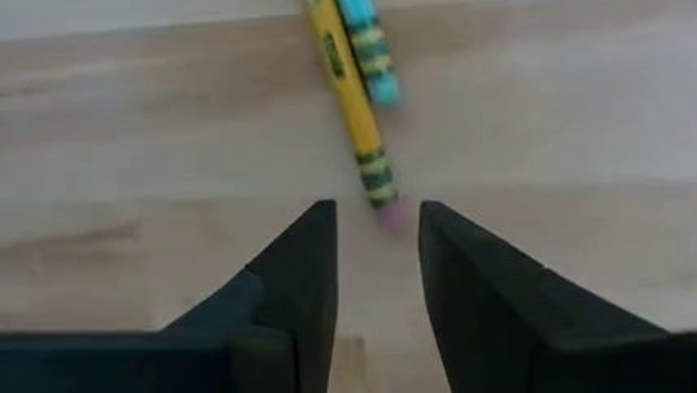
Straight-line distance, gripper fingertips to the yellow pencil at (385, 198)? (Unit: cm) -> 2.0 centimeters
